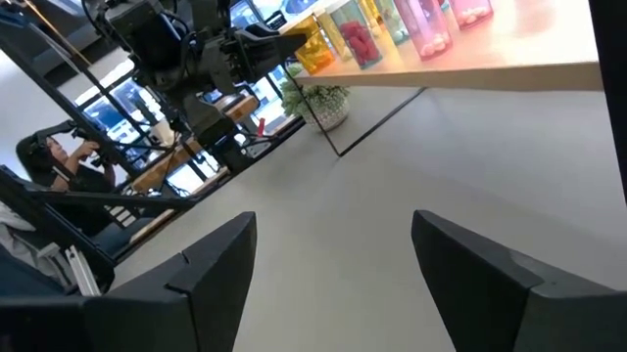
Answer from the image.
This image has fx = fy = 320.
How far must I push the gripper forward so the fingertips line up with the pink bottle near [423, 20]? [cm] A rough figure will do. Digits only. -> 13
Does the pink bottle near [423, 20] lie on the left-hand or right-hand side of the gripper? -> right
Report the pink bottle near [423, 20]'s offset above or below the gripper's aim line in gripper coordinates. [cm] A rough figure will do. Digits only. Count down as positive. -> -8
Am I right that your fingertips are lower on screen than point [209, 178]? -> yes
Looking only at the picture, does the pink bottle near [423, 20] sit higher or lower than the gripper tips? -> higher
